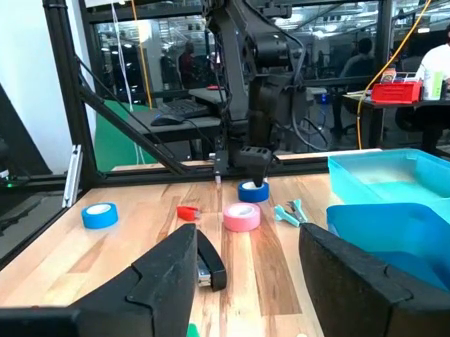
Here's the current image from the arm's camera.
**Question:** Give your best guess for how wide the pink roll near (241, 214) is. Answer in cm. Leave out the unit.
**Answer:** 5.7

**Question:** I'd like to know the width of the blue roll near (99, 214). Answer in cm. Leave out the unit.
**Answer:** 5.9

